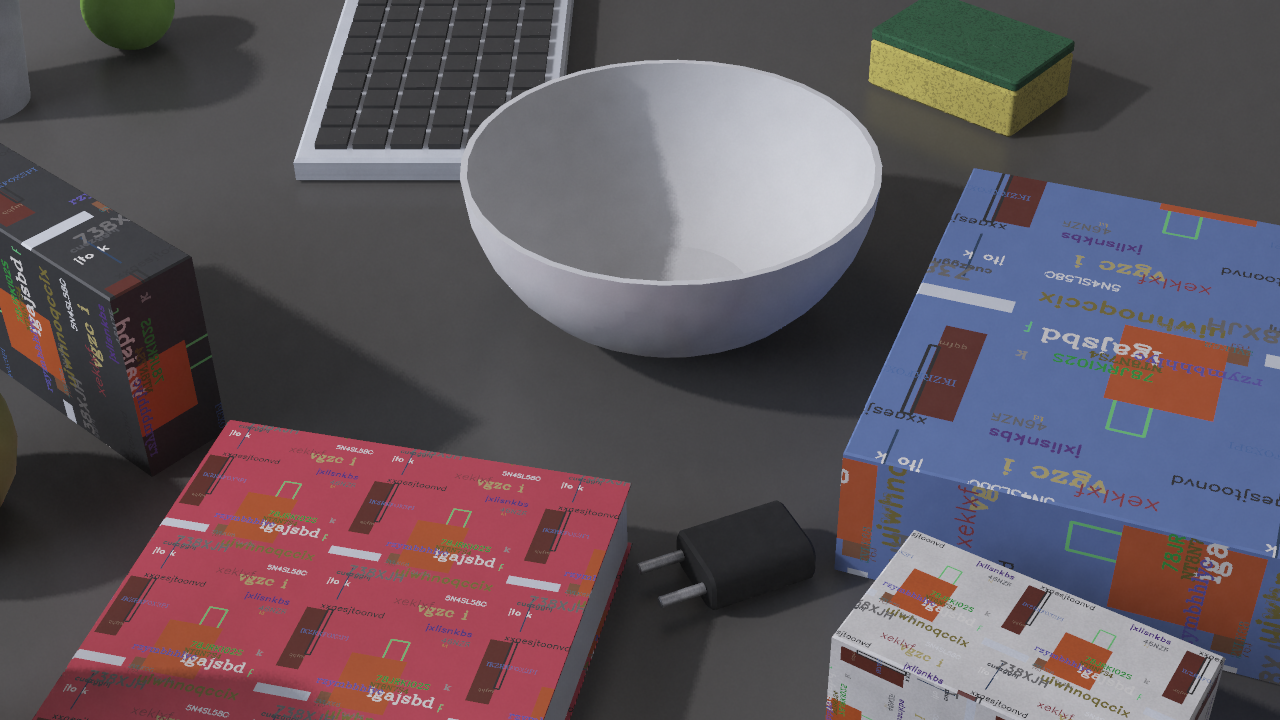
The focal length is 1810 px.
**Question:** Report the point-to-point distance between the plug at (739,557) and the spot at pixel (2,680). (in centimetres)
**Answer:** 26.9 cm

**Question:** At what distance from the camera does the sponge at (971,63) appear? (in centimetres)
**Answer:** 92.7 cm

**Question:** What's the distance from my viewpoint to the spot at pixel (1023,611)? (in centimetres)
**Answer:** 59.6 cm

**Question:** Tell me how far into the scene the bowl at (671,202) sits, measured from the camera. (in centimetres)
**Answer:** 86.3 cm

